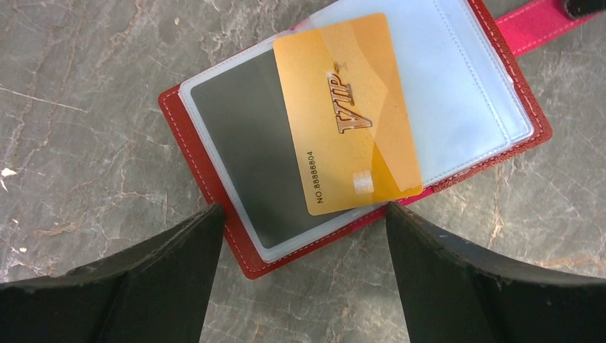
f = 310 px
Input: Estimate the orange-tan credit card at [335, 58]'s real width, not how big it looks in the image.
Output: 0.054 meters
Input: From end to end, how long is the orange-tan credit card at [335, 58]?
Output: 0.084 meters
